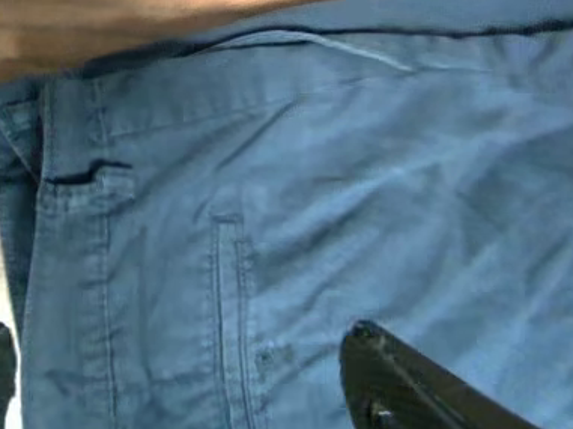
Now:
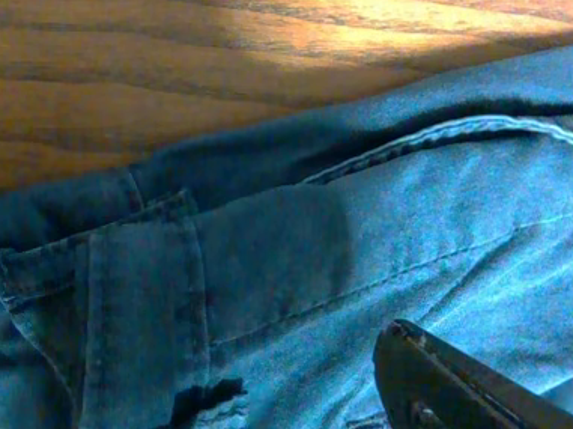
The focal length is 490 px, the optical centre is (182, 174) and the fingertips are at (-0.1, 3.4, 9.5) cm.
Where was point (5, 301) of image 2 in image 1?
[7, 134]
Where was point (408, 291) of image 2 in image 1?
[229, 124]
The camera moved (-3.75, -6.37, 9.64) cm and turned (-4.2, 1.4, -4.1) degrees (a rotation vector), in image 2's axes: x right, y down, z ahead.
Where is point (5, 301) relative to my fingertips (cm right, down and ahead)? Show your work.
Same point in image 1: (7, 134)
Lens distortion: small
Corrected for the turn = (7, 134) rotated by (4.2, -1.4, 4.1) degrees = (-4, 84)
Shift in y = 84 - 301 = -217 px
Pixels from centre = 84 - 174 = -90 px
Depth = (focal length * move down - pixels from centre * move ahead) / shift = (490 * (-6.37) - (-90) * 9.64) / (-217) = (-3121.3 - (-867.6)) / (-217) = -2253.7 / (-217) = 10.4 cm
Right of the camera = (x - centre x) * depth / focal length = (5 - 182) * 10.4 / 490 = -3.8 cm
Down from the camera = (y - centre y) * depth / focal length = (301 - 174) * 10.4 / 490 = 2.7 cm
Offset = (right, down, depth) - fingertips = (-3.8, 2.7, 10.4) - (-0.1, 3.4, 9.5) = (-3.7, -0.7, 0.9) cm
Would closing now pinch that exact spot? maybe
